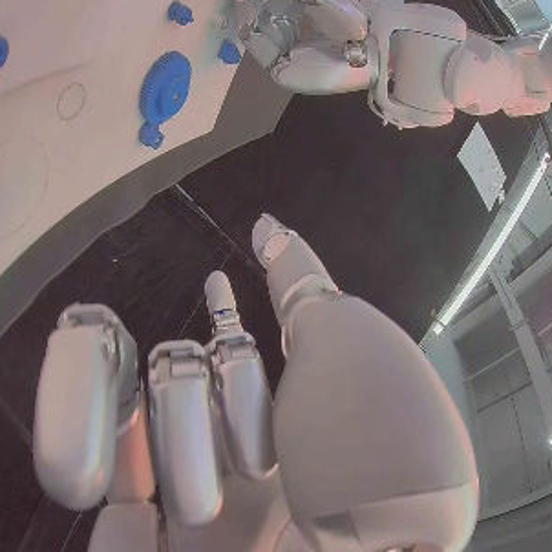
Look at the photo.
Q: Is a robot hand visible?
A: Yes, a robot hand is visible.
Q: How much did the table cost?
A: I can't tell the table's price from a photo.
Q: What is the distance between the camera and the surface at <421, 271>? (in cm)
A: 104.6
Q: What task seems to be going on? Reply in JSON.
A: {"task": "handling small plastic parts on a table"}
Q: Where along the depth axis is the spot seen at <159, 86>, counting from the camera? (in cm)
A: 19.4
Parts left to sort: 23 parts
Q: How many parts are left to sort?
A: There are 23 parts left to sort.
